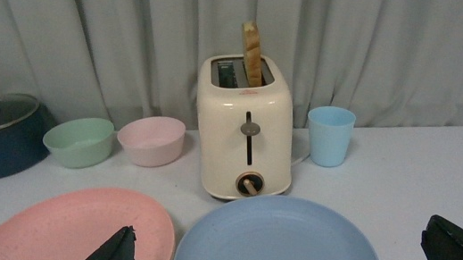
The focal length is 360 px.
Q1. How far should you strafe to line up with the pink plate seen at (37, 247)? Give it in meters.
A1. Left by 0.26 meters

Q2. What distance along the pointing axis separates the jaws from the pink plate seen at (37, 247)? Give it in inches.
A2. 10 inches

